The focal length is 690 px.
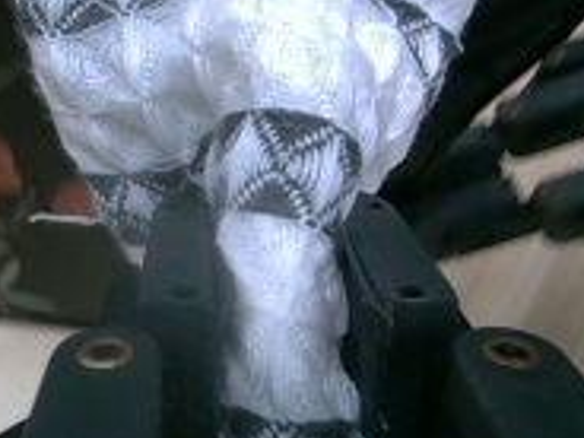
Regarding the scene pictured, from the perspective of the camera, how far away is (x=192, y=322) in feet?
0.235

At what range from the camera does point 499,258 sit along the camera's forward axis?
1.067 ft

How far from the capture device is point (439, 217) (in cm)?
19.7

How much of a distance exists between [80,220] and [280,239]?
143 millimetres

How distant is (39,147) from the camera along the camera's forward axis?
0.582 feet

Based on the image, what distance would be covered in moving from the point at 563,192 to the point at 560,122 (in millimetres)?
35

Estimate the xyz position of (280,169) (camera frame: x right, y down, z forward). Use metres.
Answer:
(-0.001, -0.005, 0.074)

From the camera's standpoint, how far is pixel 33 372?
244 mm

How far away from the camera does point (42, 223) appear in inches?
7.97

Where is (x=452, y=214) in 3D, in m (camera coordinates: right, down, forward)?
(0.043, -0.001, 0.196)

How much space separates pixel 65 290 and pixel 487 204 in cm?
13.9

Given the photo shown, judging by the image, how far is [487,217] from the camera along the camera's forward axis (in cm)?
19.6

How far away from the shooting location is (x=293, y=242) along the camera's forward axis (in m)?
0.074

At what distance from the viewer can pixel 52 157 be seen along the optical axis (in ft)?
0.590

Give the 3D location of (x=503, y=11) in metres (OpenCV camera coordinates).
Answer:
(0.047, -0.047, 0.161)
